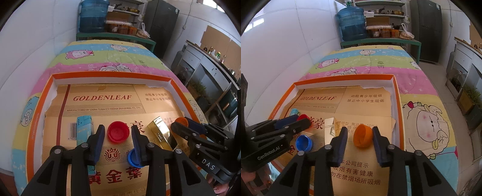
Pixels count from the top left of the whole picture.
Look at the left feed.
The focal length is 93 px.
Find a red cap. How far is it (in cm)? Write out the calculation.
Location: (118, 133)
Opposite edges: (118, 120), (118, 143)
Size in pixels = 143 − 120 = 23 px
Actual size ≈ 3.1 cm
Depth = focal length × actual size / size in pixels = 93 × 3.1 / 23 = 12.5 cm
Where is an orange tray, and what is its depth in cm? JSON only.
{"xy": [111, 74], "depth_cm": 18.9}
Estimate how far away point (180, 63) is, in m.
1.129
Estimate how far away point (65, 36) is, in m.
0.372
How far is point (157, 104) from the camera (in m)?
0.188
